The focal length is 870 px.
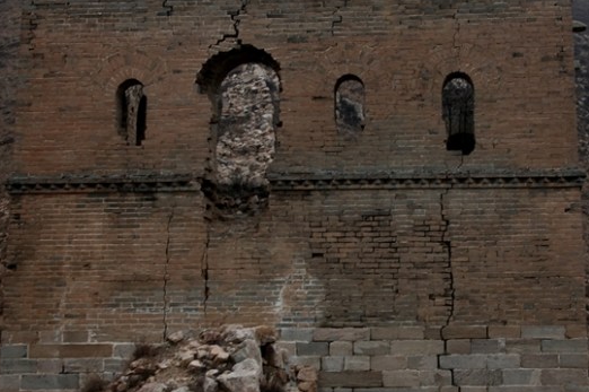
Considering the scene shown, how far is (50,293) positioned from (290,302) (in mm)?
3144

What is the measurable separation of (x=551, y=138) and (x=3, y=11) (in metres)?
41.2

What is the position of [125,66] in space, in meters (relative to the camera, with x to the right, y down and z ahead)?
(-2.24, -1.74, 12.13)

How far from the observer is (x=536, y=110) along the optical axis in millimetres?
11151

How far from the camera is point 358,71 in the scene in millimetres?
11612

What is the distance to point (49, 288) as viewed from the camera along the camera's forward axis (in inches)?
462

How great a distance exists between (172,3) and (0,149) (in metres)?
23.0

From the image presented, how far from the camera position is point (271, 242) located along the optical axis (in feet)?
37.5

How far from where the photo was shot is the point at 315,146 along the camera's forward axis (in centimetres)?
1151

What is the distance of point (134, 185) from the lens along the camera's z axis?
38.6 ft

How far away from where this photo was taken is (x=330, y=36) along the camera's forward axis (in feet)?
38.5

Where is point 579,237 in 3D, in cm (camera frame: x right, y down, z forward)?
(359, 52, 1066)

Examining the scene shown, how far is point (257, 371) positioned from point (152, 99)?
4.11 meters

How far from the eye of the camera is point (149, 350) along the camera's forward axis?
11205mm

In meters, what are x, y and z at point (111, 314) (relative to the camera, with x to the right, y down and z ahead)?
(-2.34, 1.53, 11.53)

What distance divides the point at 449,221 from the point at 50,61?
5.81 m

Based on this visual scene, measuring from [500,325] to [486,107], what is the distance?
2.84 meters

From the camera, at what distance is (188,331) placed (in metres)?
11.3
